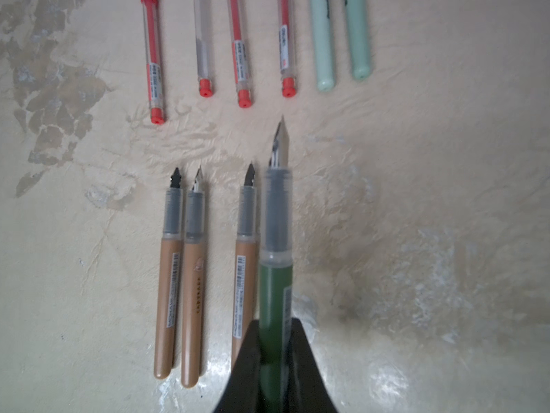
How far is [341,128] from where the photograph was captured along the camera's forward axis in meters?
0.14

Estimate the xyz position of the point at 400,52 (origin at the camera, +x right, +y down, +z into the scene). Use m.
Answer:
(0.071, -0.081, 0.130)

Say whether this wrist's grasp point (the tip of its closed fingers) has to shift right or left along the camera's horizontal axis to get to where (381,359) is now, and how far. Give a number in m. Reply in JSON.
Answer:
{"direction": "right", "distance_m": 0.057}

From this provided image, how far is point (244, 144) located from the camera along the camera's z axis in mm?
148

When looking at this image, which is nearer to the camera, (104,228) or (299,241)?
(299,241)

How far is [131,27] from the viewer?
17.5 cm

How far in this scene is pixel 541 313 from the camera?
0.11m

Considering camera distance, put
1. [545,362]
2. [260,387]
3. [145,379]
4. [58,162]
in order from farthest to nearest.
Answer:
[58,162] > [145,379] > [545,362] > [260,387]

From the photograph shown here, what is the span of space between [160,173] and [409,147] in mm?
157

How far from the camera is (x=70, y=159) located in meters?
0.18

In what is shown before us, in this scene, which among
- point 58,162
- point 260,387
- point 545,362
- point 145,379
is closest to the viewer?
point 260,387

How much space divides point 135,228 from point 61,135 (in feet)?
0.33

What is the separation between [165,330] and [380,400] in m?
0.13

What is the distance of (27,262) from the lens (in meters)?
0.18

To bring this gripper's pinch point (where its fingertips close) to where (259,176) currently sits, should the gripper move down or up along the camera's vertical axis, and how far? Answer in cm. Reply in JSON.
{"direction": "up", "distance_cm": 6.7}

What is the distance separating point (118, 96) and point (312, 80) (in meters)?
0.14

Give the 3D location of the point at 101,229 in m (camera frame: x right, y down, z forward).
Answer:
(-0.127, 0.015, 0.170)

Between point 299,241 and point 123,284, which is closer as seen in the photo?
point 299,241

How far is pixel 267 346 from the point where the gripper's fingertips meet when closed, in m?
0.02

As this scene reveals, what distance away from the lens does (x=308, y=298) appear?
0.439ft

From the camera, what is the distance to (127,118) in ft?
0.56

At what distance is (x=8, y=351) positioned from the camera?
0.18 metres

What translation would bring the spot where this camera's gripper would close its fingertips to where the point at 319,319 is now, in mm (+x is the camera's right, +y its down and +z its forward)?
(27, 10, 37)

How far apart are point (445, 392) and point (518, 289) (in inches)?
2.31

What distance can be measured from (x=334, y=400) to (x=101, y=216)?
18.8 centimetres

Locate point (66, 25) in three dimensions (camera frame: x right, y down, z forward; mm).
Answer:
(-174, -141, 191)
